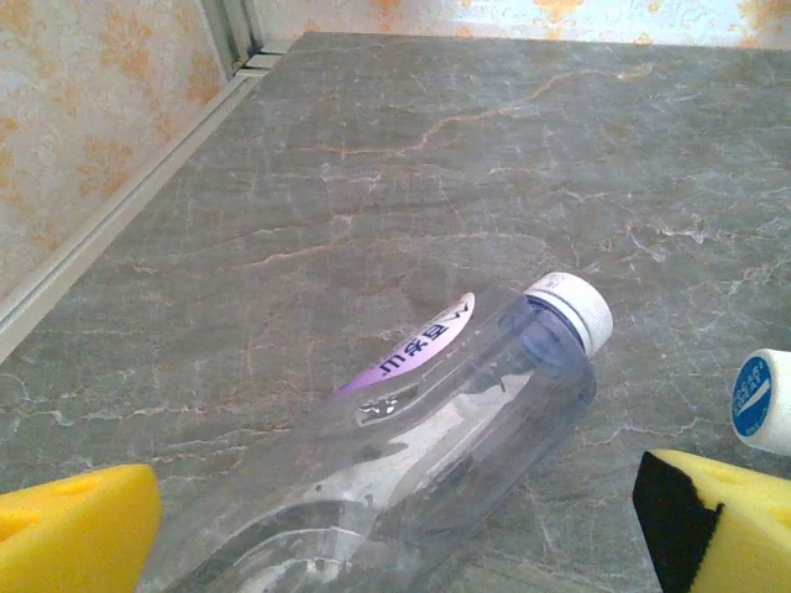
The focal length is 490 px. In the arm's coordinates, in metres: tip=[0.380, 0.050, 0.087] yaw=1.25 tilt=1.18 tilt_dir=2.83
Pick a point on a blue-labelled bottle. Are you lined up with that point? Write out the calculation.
Blue-labelled bottle: pixel (355, 503)
Going straight down, the gripper lands at: (402, 533)
Error right in the image ≈ -0.011 m
Error up in the image ≈ 0.006 m
Image right, in the arm's axes = (cos(yaw), sin(yaw)) = (cos(1.25), sin(1.25)) = (0.315, 0.949)
Image up, in the arm's axes = (-sin(yaw), cos(yaw)) = (-0.949, 0.315)
Move = error right · image right + error up · image up = -0.011 · (0.315, 0.949) + 0.006 · (-0.949, 0.315) = (-0.009, -0.009) m
New position = tip + move = (0.380, 0.050) + (-0.009, -0.009) = (0.371, 0.041) m
Length of the move = √((-0.009)² + (-0.009)²) = 0.013 m
Lined up (within 0.02 m)? 0.013 < 0.02, so yes
